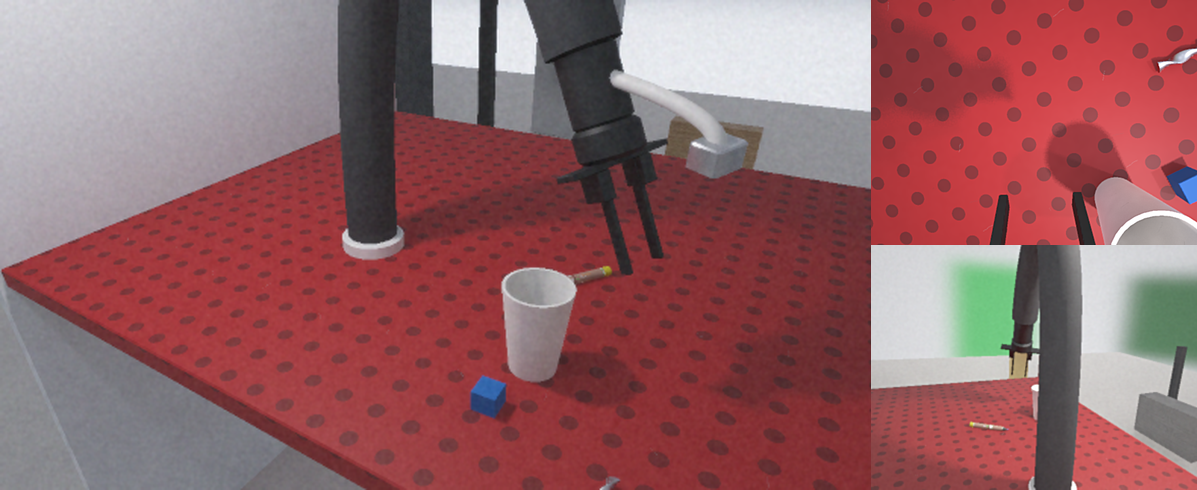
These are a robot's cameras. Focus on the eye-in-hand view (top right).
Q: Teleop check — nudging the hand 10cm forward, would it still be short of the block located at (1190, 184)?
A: No
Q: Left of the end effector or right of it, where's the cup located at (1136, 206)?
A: Right
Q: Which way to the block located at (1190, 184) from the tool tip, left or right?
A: Right
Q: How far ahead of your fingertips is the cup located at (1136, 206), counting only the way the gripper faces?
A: Roughly 1.7cm
